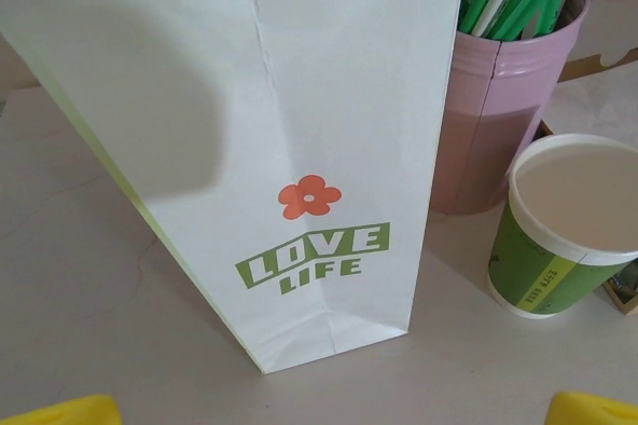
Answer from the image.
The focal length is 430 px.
(1) To centre the pink cup in the frame, would a right or left pan of the camera help?
Solution: Right
(2) If the pink cup were shoved to the right across the picture, would it head toward the edge or the middle?
Solution: The edge
